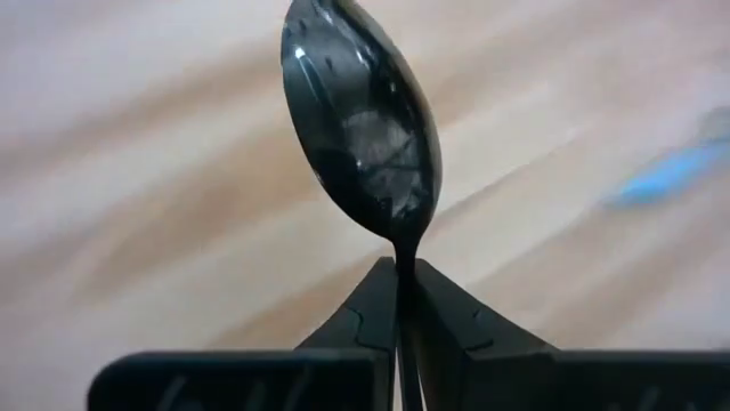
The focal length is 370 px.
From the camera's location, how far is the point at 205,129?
19.5 cm

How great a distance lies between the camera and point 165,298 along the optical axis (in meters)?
0.185

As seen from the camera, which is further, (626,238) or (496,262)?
(626,238)

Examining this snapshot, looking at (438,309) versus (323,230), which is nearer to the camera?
(438,309)

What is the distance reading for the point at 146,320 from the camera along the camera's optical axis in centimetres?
18.3

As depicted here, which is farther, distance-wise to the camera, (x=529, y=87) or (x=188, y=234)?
(x=529, y=87)

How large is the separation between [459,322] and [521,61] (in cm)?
22.3

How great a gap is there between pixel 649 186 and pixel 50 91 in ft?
1.181

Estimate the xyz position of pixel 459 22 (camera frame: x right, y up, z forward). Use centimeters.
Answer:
(5.7, 11.7, 23.1)

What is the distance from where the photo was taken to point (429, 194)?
96 mm

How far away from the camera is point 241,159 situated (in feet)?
0.649

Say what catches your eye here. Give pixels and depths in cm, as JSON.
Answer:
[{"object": "dark spoon", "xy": [364, 120], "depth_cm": 9.0}]

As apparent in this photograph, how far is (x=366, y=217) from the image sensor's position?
0.095 metres

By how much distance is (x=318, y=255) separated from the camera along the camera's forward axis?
20.3 cm

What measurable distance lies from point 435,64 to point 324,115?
159 mm

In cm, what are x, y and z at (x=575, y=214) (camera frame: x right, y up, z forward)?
(13.5, -0.3, 23.9)

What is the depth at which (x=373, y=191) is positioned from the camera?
0.307ft

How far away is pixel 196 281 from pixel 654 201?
295 millimetres
